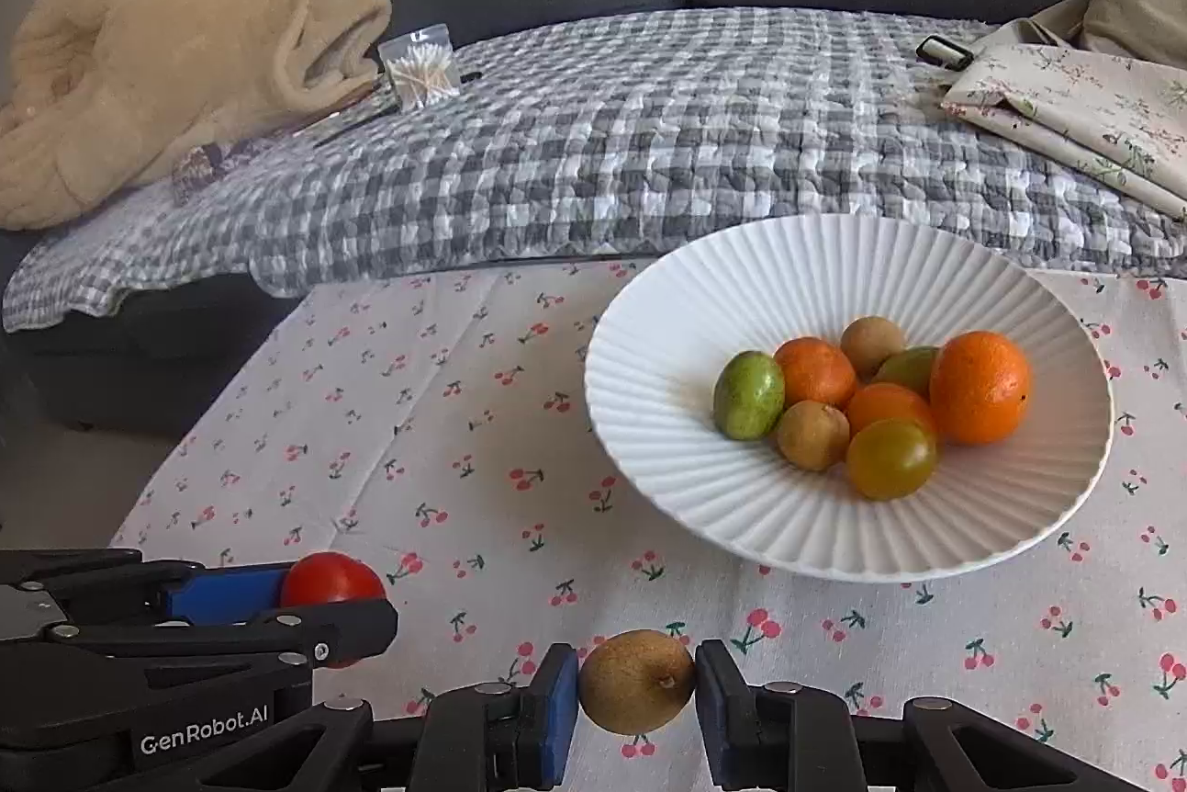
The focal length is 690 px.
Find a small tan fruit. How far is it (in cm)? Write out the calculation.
Position in the image: (638, 677)
Endpoints: (609, 640), (662, 724)
Span in pixels = sqrt((662 - 609)**2 + (724 - 640)**2) = 99 px
Physical span ~ 2.0 cm
Depth = focal length * physical span / span in pixels = 690 * 2.0 / 99 = 13.9 cm
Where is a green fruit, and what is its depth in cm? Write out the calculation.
Position in the image: (751, 387)
Endpoints: (749, 351), (749, 439)
Span in pixels = 439 - 351 = 88 px
Physical span ~ 3.4 cm
Depth = focal length * physical span / span in pixels = 690 * 3.4 / 88 = 26.7 cm
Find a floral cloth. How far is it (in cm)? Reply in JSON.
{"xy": [1184, 639], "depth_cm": 18.9}
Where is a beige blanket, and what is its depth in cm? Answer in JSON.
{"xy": [133, 67], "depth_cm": 72.8}
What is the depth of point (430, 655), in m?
0.259
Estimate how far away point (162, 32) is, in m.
0.717
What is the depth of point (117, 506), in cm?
96.4
